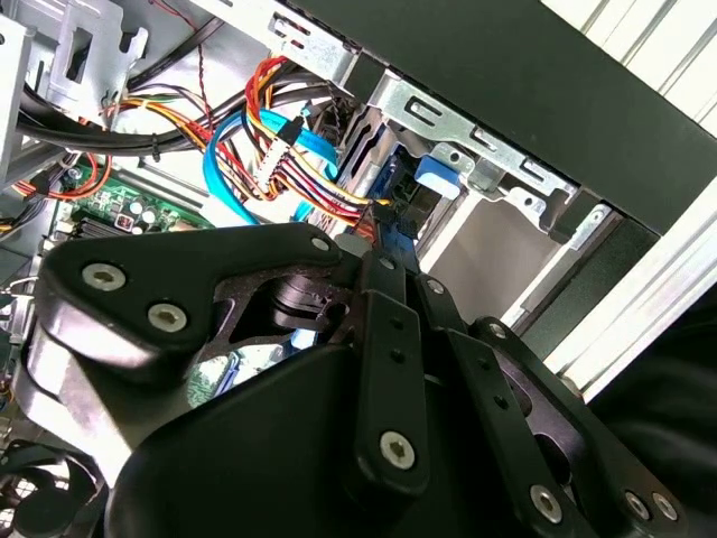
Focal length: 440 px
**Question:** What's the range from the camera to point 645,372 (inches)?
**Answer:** 17.1

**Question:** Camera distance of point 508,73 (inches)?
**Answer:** 5.2

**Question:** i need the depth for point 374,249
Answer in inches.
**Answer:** 5.3

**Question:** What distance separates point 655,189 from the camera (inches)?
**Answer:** 6.1

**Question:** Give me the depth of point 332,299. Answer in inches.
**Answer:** 4.6

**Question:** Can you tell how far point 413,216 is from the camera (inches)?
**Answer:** 6.9

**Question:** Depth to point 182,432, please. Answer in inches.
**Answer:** 2.4

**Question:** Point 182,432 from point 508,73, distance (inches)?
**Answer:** 5.1

